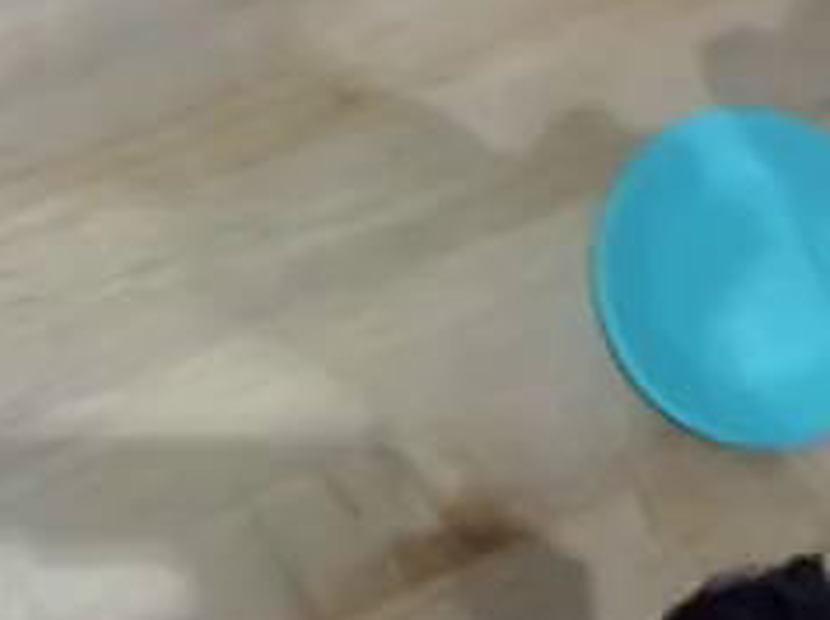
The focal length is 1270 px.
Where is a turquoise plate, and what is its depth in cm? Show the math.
Location: (754, 271)
Edges: (752, 110), (752, 446)
Apparent size = 446 - 110 = 336 px
Real size: about 11.3 cm
Depth = focal length * real size / apparent size = 1270 * 11.3 / 336 = 42.7 cm
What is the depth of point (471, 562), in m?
0.394
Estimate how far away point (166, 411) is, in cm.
37.0
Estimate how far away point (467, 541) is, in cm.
39.5
